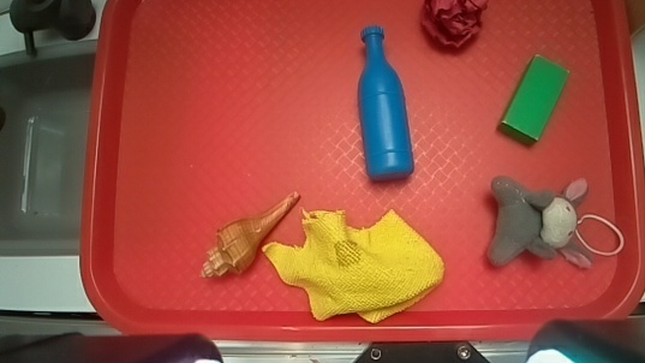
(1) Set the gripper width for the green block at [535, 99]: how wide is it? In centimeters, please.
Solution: about 3.1 centimeters
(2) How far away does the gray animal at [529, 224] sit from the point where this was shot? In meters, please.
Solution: about 0.263 meters
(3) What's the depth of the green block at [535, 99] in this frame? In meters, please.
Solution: about 0.285 meters
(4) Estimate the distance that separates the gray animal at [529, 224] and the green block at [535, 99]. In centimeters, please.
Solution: about 9.4 centimeters
